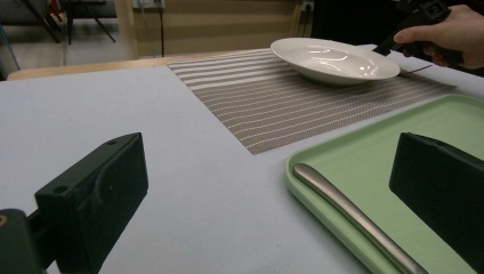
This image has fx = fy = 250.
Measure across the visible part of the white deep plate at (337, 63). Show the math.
True size ≈ 19.2 cm
Opposite edges: (272, 50), (395, 75)
Apparent size = √((395 − 272)² + (75 − 50)²) = 126 px
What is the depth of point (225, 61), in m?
0.453
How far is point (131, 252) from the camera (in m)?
0.148
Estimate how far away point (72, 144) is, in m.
0.225
